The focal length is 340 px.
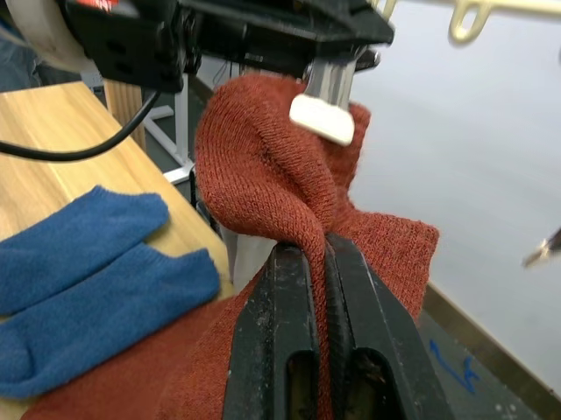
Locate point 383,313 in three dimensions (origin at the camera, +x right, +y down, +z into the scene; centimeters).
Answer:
(2.0, 2.1, 6.6)

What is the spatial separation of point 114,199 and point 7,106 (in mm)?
252

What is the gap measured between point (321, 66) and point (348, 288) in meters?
0.082

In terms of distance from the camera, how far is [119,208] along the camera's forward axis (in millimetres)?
349

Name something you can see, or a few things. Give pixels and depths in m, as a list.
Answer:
- rust-red sock [262,167]: 0.101 m

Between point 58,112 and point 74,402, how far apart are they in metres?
0.394

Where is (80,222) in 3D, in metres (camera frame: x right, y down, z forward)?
(-0.196, 0.014, 0.328)

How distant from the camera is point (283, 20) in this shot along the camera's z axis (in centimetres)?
11.2

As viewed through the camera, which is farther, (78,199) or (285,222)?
(78,199)

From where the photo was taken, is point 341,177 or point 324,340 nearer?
point 324,340

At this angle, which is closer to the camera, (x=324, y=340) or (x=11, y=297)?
(x=324, y=340)

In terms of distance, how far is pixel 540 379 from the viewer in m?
0.959

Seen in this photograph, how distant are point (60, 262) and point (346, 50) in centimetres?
29.4

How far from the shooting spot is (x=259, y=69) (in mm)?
133

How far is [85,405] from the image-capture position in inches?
8.64

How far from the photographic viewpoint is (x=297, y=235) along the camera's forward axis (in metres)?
0.089

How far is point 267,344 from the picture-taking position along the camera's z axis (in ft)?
0.203

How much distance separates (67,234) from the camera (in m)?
0.314
